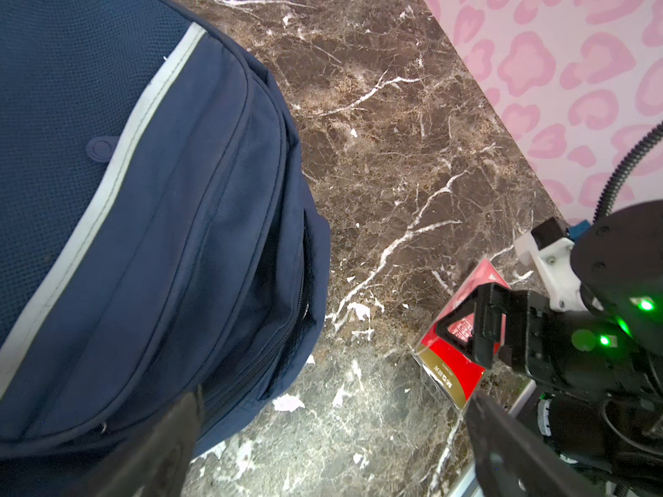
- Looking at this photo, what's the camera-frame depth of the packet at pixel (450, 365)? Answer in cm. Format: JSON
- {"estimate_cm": 30.1}
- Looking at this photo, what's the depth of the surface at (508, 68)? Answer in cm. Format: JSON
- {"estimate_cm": 50.0}
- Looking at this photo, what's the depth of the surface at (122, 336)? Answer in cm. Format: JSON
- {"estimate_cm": 13.9}
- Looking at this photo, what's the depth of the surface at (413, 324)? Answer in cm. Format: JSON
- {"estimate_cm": 31.0}
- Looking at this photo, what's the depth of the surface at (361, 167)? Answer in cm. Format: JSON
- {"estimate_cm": 34.7}
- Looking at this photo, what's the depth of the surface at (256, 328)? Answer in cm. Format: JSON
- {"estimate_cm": 18.8}
